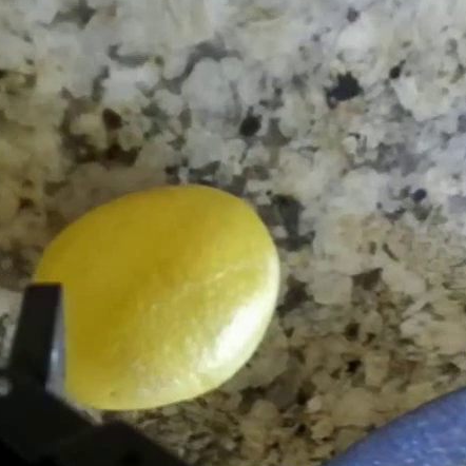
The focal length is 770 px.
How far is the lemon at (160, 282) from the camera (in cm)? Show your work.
Physical size ≈ 5.4 cm
Endpoints: (135, 193), (192, 397)
Apparent size = √((192 - 135)² + (397 - 193)²) = 212 px
Depth = focal length × physical size / apparent size = 770 × 5.4 / 212 = 19.6 cm
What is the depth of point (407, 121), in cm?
22.9
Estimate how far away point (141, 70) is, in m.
0.208
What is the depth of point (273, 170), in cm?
22.9
